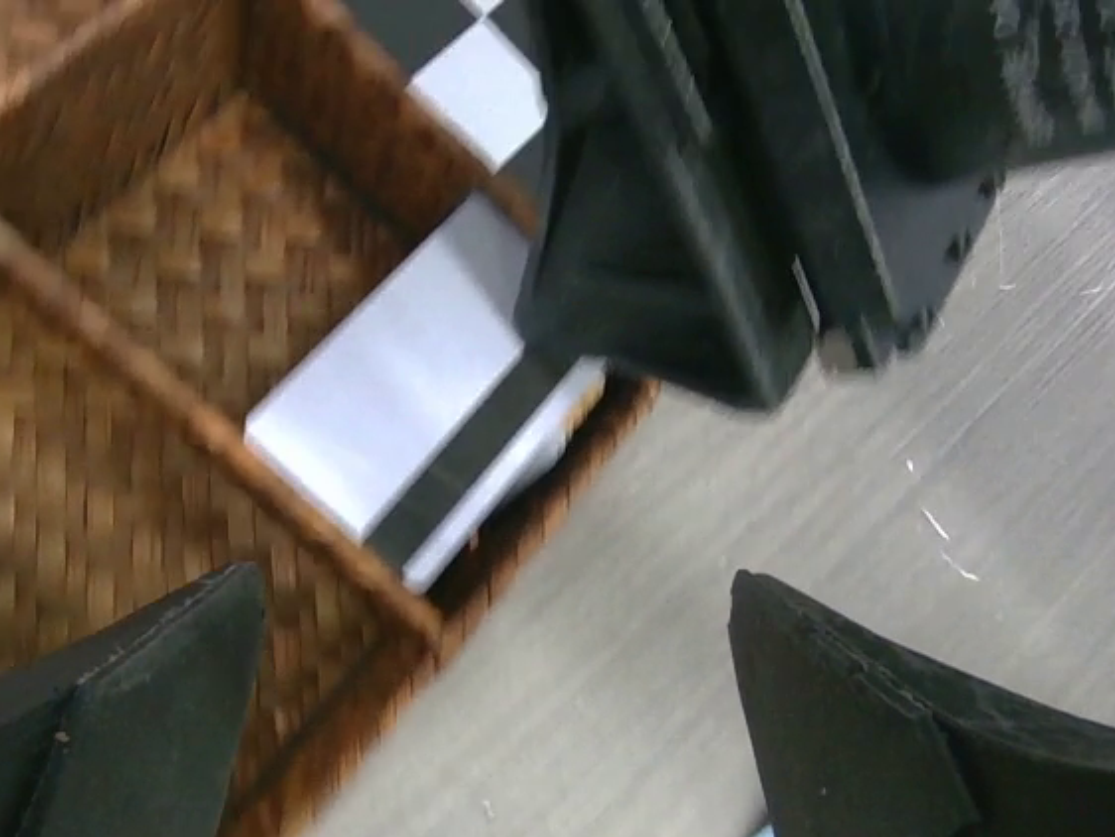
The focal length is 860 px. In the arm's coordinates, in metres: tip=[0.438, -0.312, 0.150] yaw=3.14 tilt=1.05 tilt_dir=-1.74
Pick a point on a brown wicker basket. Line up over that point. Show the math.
Brown wicker basket: at (42, 209)
Where the gripper would land: (430, 590)
Gap right in the image ≈ -0.098 m
Gap up in the image ≈ 0.102 m
Image right, in the arm's axes = (cos(yaw), sin(yaw)) = (cos(3.14), sin(3.14)) = (-1.000, 0.002)
Image up, in the arm's axes = (-sin(yaw), cos(yaw)) = (-0.002, -1.000)
Move = gap right × image right + gap up × image up = -0.098 × (-1.000, 0.002) + 0.102 × (-0.002, -1.000) = (0.098, -0.102) m
Goal = tip + move = (0.438, -0.312) + (0.098, -0.102) = (0.536, -0.414) m
Distance to move = √(0.098² + (-0.102)²) = 0.141 m
Already lined up (within 0.02 m)? 0.141 ≥ 0.02, so no
